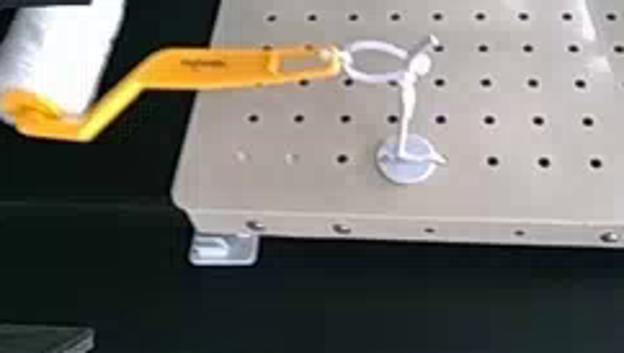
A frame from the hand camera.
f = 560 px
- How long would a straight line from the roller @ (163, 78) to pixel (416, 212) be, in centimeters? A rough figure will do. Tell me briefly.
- From the roller @ (163, 78) to pixel (416, 212) it is 15 centimeters.
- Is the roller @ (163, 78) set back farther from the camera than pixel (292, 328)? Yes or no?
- No.
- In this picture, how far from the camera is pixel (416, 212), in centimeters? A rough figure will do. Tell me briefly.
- The range from the camera to pixel (416, 212) is 31 centimeters.
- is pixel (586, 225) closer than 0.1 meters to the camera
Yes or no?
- No.
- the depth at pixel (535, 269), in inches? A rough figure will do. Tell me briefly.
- Pixel (535, 269) lies at roughly 14 inches from the camera.
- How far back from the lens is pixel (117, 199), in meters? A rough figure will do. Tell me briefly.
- The distance between the lens and pixel (117, 199) is 0.34 meters.
